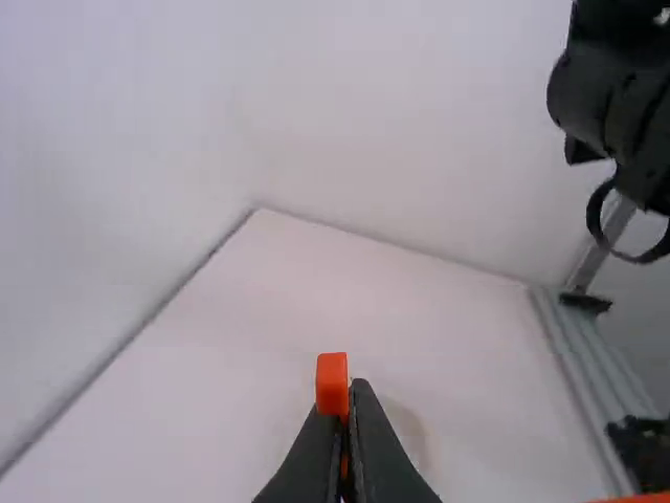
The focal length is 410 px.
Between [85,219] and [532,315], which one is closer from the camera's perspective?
[85,219]

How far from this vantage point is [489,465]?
51.5 cm

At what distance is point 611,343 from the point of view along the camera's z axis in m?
0.776

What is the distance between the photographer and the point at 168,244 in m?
0.624

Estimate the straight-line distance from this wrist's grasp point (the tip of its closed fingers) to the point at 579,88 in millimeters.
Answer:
183

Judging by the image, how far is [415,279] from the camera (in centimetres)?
87.9

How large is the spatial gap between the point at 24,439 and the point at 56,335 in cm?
10.9

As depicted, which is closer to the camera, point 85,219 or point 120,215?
point 85,219

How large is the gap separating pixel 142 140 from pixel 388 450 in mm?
534

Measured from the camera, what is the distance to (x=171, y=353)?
1.831ft

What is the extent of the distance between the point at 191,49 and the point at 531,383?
0.725 meters

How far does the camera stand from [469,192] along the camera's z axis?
0.900m

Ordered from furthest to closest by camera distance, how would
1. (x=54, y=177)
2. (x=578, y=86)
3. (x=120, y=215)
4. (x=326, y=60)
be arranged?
(x=326, y=60) > (x=120, y=215) > (x=54, y=177) > (x=578, y=86)

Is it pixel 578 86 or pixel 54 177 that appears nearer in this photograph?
pixel 578 86

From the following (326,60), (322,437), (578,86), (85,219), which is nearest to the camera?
(322,437)

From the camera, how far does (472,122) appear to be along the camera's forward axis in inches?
32.74

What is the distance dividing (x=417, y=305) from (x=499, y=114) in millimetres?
416

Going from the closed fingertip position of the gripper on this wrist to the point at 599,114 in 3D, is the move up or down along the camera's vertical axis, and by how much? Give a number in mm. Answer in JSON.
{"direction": "up", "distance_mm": 96}

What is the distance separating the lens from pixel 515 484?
50.1cm

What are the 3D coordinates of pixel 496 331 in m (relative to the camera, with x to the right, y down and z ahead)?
(0.292, 0.146, 0.779)

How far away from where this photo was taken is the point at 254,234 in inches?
35.21

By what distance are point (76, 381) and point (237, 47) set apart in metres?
0.562

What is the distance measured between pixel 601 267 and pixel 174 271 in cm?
87.8

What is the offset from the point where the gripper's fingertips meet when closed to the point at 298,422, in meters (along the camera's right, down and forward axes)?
(-0.057, 0.175, 0.415)

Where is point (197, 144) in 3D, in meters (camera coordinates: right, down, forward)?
(-0.230, -0.174, 0.638)

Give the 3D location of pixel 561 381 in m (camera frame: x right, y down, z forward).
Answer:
(0.371, 0.216, 0.692)

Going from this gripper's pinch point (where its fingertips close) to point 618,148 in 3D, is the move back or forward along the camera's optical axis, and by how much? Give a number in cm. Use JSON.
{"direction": "forward", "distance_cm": 7.0}
